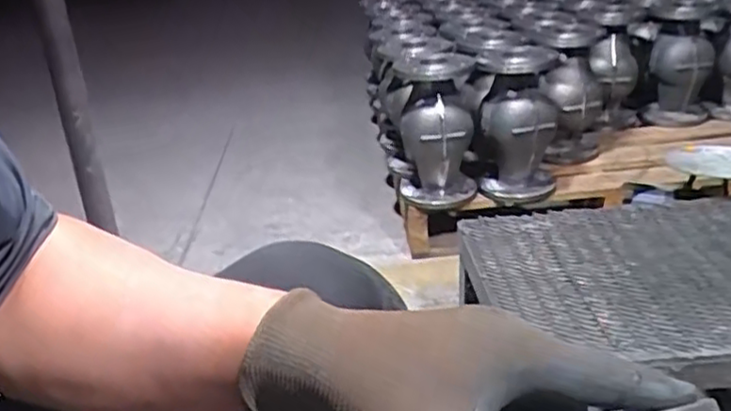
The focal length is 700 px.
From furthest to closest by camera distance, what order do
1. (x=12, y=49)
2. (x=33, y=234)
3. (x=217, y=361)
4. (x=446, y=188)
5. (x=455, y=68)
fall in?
(x=446, y=188), (x=455, y=68), (x=12, y=49), (x=33, y=234), (x=217, y=361)

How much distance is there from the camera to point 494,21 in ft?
5.266

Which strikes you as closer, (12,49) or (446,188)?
(12,49)

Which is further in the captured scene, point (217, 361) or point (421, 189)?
point (421, 189)

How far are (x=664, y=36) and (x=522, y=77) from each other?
584 millimetres

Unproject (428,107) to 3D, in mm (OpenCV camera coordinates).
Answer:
(114, -178, 1279)

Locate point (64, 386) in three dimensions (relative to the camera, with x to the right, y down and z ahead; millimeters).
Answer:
(-156, 94, 364)

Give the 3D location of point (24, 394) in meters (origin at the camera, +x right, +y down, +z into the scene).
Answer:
(-0.188, 0.104, 0.385)

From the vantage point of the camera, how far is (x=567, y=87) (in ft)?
4.644

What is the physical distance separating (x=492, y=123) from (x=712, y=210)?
43.5cm

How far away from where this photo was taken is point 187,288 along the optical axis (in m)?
0.363

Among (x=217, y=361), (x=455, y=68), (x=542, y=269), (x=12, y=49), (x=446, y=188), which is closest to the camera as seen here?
(x=217, y=361)

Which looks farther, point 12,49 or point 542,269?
point 542,269

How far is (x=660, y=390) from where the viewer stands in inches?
12.48

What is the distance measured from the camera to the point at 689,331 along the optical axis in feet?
2.710

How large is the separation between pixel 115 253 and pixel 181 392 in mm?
94

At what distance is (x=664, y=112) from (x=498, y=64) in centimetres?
65.2

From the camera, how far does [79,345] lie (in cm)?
35.9

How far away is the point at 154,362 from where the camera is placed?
34.3 cm

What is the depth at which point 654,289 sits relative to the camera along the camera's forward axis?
0.899 m

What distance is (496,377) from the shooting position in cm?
30.2

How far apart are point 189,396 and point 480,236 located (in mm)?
780

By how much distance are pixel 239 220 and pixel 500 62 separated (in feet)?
3.271
